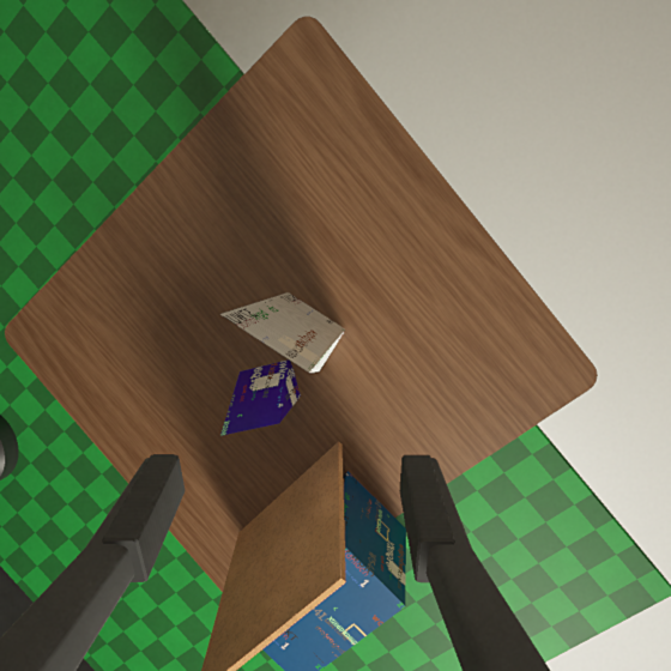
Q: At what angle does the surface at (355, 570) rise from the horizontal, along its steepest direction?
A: 0°.
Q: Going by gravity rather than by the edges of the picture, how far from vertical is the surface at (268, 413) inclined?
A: 27°.
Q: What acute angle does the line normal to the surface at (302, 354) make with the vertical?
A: 90°.
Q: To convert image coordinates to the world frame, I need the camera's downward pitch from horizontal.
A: 76°.
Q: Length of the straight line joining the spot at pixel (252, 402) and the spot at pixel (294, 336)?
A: 11 centimeters.
